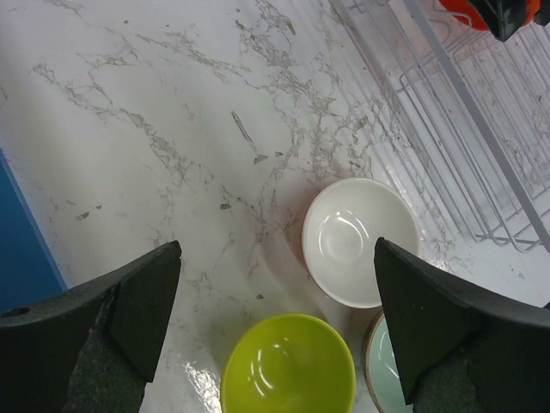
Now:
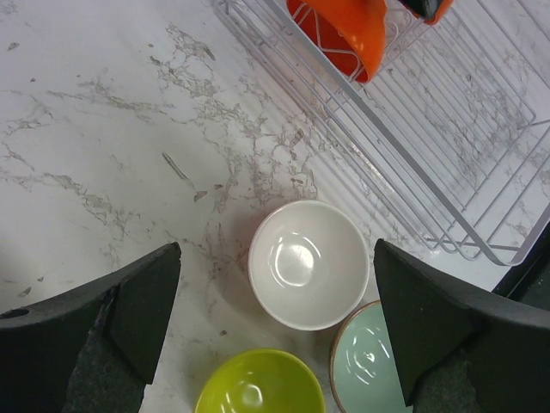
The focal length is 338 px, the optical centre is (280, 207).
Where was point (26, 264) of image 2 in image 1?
[88, 190]
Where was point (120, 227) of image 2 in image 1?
[180, 173]
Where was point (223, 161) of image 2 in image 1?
[287, 131]
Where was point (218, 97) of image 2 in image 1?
[293, 70]
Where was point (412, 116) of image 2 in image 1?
[475, 125]
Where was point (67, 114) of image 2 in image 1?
[151, 58]
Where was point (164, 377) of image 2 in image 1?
[196, 327]
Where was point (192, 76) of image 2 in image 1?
[271, 45]
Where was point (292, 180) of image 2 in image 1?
[350, 162]
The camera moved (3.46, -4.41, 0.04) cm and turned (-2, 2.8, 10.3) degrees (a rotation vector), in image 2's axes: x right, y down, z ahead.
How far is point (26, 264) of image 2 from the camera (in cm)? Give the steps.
Same point in image 1: (88, 190)
Lens distortion: small
Corrected for the turn = (88, 190) rotated by (2, -2.8, -10.3) degrees = (64, 215)
Disparity in y = 215 − 264 = -49 px
Pixels from centre = 215 − 207 = 8 px
Depth = (focal length × move down − pixels from centre × move ahead) ÷ disparity = (338 × (-4.41) − 8 × 0.04) ÷ (-49) = (-1490.58 − 0.32) ÷ (-49) = -1490.9 ÷ (-49) = 30.4 cm
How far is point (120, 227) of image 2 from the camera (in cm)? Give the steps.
Same point in image 1: (180, 173)
Lens distortion: small
Corrected for the turn = (180, 173) rotated by (2, -2.8, -10.3) degrees = (156, 181)
Disparity in y = 181 − 227 = -46 px
Pixels from centre = 181 − 207 = -26 px
Depth = (focal length × move down − pixels from centre × move ahead) ÷ disparity = (338 × (-4.41) − (-26) × 0.04) ÷ (-46) = (-1490.58 − (-1.04)) ÷ (-46) = -1489.54 ÷ (-46) = 32.4 cm
